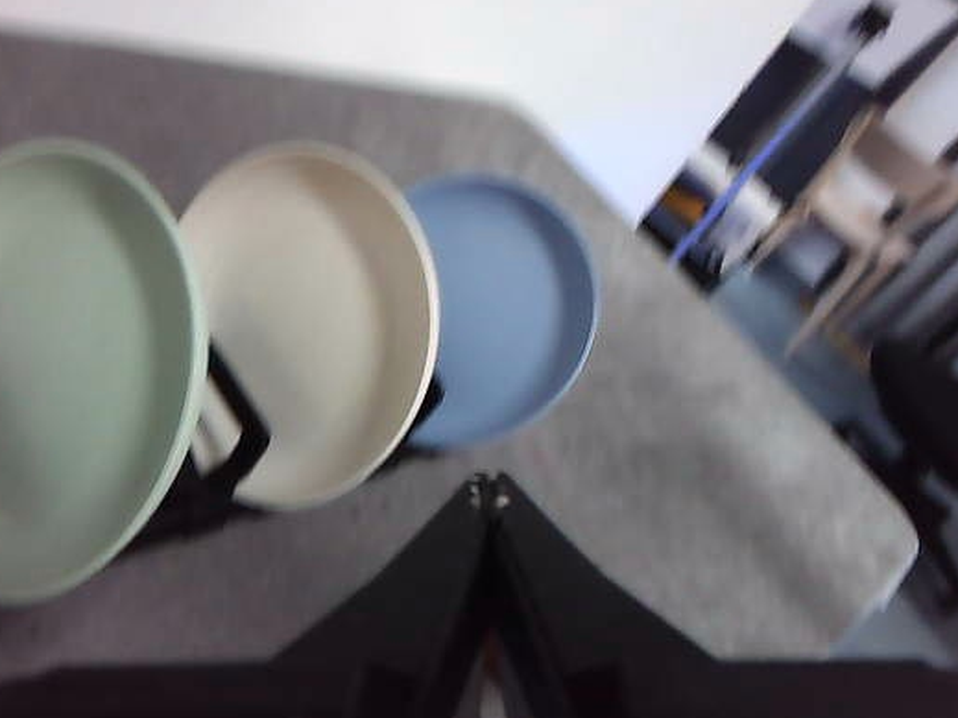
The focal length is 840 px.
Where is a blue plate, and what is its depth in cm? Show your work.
Location: (517, 285)
Edges: (502, 179), (504, 432)
Size in the image = √((504 - 502)² + (432 - 179)²) = 253 px
Actual size ≈ 18.2 cm
Depth = focal length × actual size / size in the image = 840 × 18.2 / 253 = 60.4 cm
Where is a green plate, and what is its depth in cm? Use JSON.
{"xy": [45, 314], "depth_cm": 39.9}
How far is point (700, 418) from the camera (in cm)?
83.5
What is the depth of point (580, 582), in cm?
9.5
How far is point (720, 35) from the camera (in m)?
1.424
